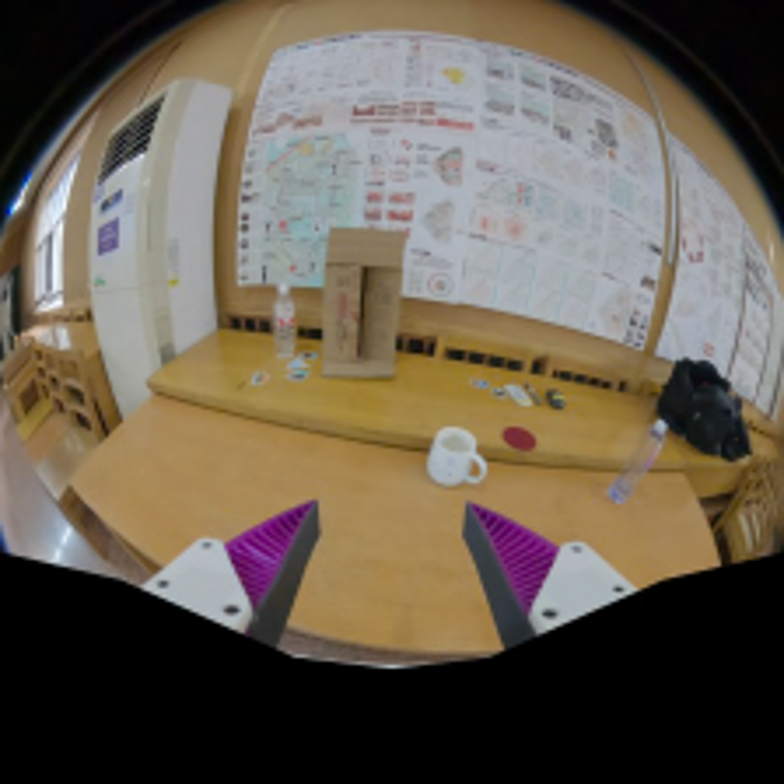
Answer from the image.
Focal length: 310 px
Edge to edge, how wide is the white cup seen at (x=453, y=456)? Approximately 10.3 cm
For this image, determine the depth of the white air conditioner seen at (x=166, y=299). Approximately 74.8 cm
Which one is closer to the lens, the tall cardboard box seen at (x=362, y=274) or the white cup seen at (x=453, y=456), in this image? The white cup
